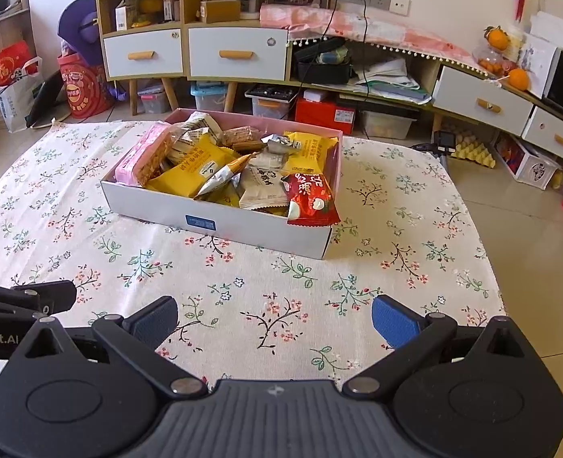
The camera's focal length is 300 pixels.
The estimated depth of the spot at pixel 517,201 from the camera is 98.0 cm.
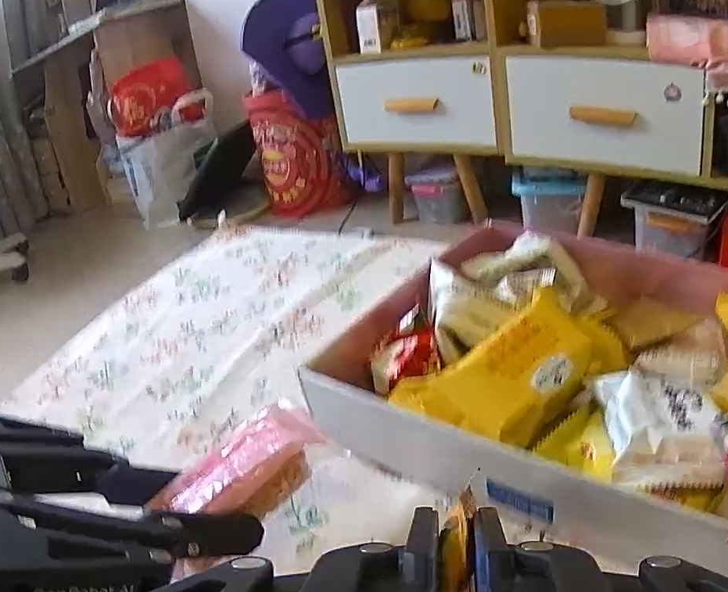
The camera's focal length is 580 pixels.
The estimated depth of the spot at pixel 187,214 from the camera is 164.0 cm.
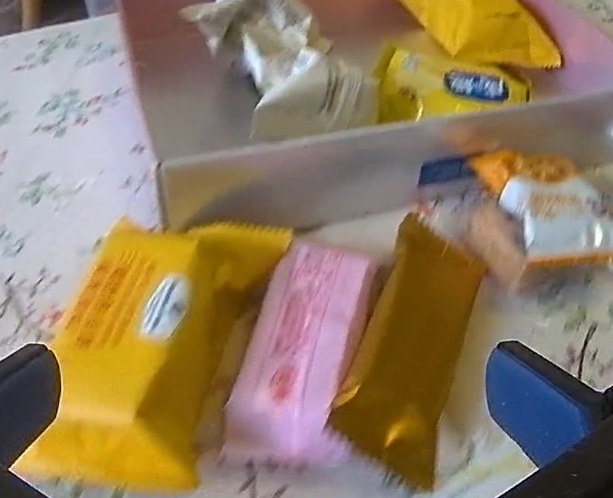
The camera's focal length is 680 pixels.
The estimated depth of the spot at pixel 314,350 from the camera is 21.7 cm.
